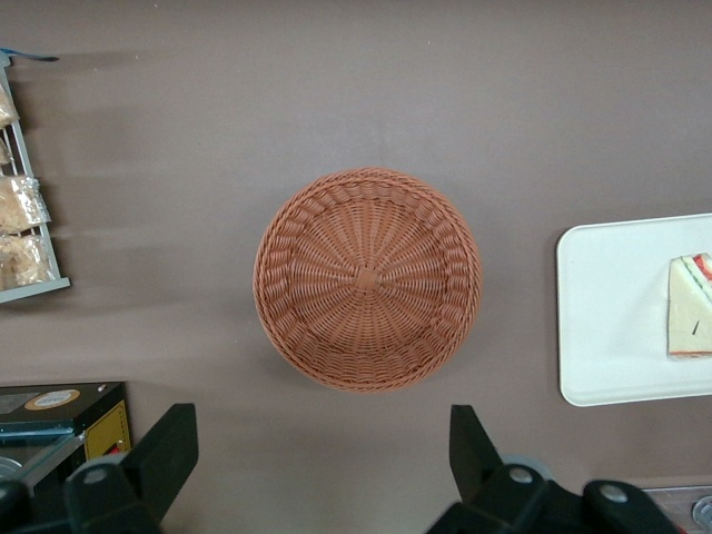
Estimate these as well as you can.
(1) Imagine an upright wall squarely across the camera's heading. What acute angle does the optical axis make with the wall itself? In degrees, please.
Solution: 8°
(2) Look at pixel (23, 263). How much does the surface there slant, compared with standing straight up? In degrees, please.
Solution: 73°
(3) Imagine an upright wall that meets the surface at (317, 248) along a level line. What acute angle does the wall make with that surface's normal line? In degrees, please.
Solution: 2°
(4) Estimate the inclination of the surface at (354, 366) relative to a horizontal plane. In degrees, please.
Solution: 45°
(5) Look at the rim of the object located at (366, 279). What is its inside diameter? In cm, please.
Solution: 27.4 cm
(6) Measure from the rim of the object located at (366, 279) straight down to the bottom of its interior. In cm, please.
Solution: 4.4 cm
